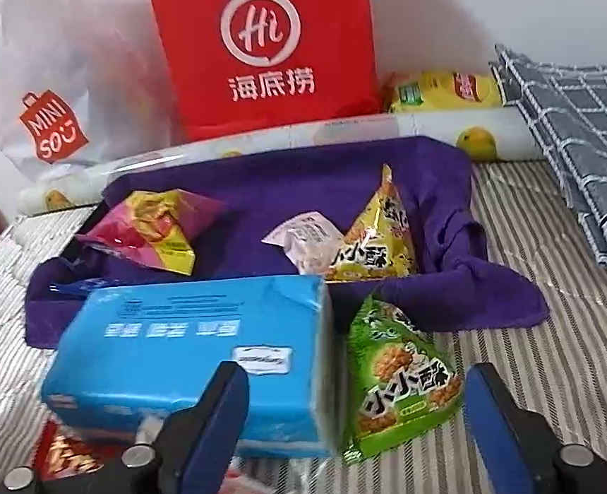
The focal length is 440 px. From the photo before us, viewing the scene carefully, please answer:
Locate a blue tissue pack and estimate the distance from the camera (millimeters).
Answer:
(194, 361), 195 millimeters

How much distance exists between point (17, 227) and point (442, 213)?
1.789 feet

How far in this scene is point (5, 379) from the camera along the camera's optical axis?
0.287 metres

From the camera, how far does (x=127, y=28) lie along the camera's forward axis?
512mm

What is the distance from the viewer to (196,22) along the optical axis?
410mm

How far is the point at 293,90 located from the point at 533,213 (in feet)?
0.899

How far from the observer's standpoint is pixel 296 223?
343mm

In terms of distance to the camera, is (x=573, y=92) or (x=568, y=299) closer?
(x=568, y=299)

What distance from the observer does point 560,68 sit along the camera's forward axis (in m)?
0.416

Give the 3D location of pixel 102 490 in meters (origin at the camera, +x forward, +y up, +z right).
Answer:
(0.064, -0.043, -0.038)

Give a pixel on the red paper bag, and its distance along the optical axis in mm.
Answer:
[264, 30], 407 mm

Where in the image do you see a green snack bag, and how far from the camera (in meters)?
(405, 384), 0.195 meters

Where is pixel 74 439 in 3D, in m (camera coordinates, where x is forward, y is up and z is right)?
(0.203, -0.106, -0.133)

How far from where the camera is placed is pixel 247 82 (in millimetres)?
449

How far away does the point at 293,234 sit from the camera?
0.327m

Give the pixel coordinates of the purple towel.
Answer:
(286, 184)

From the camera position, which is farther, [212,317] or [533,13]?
[533,13]

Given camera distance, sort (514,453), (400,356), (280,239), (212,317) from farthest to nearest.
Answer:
(280,239) → (212,317) → (400,356) → (514,453)

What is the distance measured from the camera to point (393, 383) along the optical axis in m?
0.195

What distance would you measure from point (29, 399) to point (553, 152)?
482 mm

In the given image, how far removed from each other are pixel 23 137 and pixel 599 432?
25.94 inches
